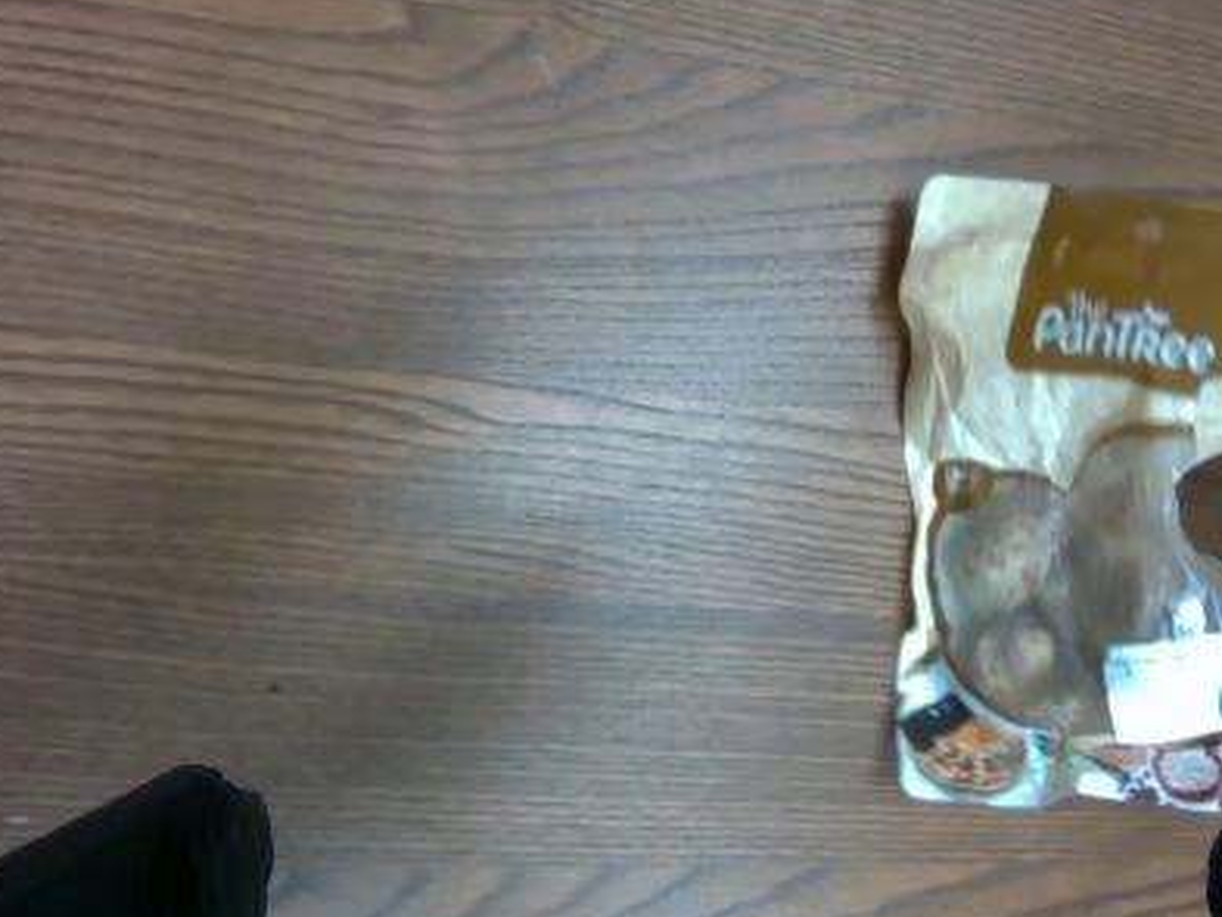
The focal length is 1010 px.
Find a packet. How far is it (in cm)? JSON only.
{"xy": [1142, 331], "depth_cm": 32.6}
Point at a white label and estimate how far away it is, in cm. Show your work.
Location: (1198, 685)
Edges: (1192, 638), (1206, 733)
Apparent span = sqrt((1206 - 1192)^2 + (733 - 638)^2) = 96 px
Actual span: about 3.2 cm
Distance from the camera = focal length * actual span / apparent span = 1010 * 3.2 / 96 = 33.7 cm
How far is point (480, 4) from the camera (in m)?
0.337
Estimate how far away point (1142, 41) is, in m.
0.402
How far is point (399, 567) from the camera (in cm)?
32.9
